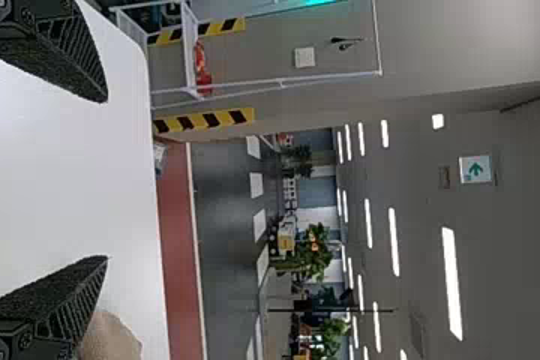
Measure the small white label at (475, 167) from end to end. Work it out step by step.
Physical size ≈ 23.1 cm
Edges: (475, 156), (477, 182)
Size in the image = sqrt((477 - 475)^2 + (182 - 156)^2) = 26 px
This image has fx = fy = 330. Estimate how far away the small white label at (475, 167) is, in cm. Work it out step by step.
Depth = focal length * physical size / size in the image = 330 * 23.1 / 26 = 293.2 cm
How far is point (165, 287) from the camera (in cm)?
249.4
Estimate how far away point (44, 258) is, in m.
0.368
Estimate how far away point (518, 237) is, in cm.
254.7
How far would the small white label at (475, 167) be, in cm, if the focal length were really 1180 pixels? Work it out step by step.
Depth = focal length * physical size / size in the image = 1180 * 23.1 / 26 = 1048.4 cm
